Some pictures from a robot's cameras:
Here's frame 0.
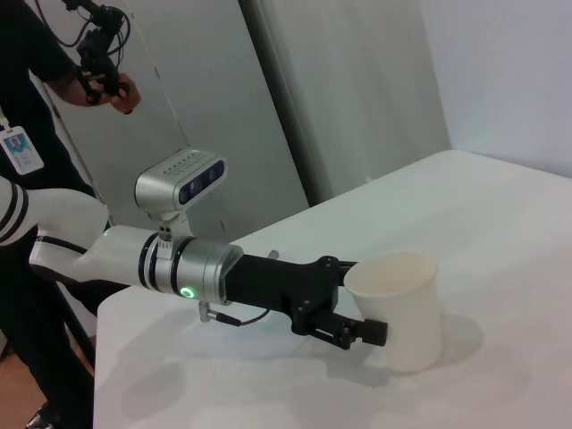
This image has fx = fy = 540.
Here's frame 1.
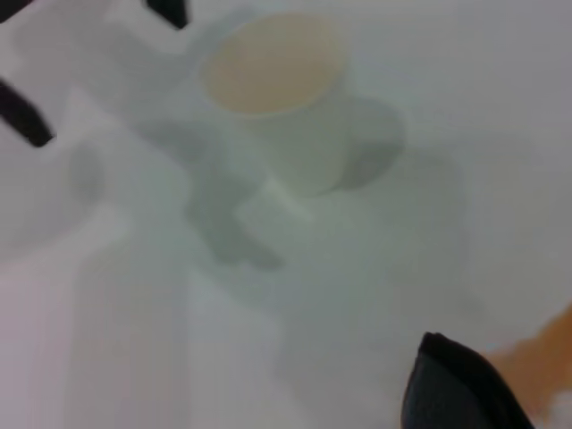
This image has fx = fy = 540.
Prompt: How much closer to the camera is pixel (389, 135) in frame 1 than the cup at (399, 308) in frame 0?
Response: 7.4 cm

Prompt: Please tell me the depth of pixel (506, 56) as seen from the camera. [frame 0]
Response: ~68.5 cm

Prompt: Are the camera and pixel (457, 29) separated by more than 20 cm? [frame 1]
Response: yes

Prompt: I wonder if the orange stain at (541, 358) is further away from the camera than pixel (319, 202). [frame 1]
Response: no

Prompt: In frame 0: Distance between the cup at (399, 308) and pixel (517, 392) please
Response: ~10.2 cm

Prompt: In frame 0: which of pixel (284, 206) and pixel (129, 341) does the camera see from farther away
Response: pixel (284, 206)

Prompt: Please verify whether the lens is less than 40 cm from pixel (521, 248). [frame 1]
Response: yes

